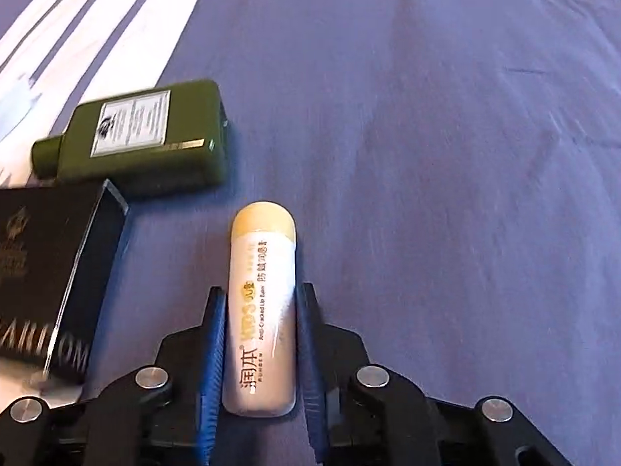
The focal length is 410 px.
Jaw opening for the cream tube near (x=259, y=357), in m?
Approximately 0.018 m
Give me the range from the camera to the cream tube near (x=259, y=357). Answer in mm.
Approximately 99 mm
